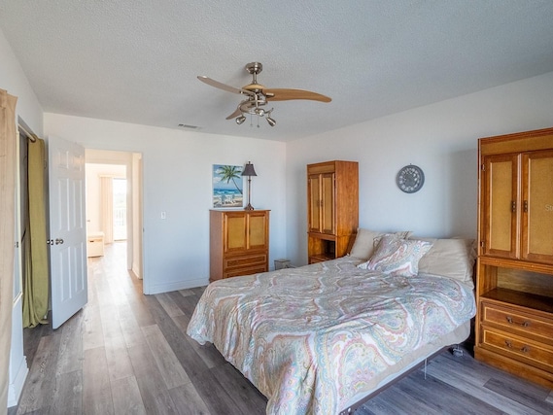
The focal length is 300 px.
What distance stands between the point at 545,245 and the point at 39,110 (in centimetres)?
489

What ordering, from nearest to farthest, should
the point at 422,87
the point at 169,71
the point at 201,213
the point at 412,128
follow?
the point at 169,71, the point at 422,87, the point at 412,128, the point at 201,213

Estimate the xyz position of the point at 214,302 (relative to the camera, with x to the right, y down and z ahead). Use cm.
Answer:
(-50, 76, 239)

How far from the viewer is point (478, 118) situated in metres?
3.00

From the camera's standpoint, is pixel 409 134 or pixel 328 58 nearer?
pixel 328 58

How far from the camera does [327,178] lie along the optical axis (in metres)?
4.02

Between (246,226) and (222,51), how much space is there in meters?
2.77

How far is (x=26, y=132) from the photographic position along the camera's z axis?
274 centimetres

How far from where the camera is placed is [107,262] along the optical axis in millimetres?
6542

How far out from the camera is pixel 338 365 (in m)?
1.56

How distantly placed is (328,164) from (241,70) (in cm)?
196

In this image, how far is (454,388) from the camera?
7.30ft

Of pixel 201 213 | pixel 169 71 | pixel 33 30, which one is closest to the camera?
pixel 33 30

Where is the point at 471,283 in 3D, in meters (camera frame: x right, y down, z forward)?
(1.72, 0.67, 2.68)

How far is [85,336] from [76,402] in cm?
112

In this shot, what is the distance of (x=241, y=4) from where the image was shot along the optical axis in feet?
5.29

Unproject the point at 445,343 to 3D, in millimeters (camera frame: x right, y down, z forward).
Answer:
(1362, 1097, 2455)

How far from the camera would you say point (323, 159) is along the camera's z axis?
188 inches

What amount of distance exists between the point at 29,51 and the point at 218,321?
2368 millimetres

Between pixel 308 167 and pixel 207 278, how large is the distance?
7.76 feet

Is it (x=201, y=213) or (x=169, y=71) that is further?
(x=201, y=213)

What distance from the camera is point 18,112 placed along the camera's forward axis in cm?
230
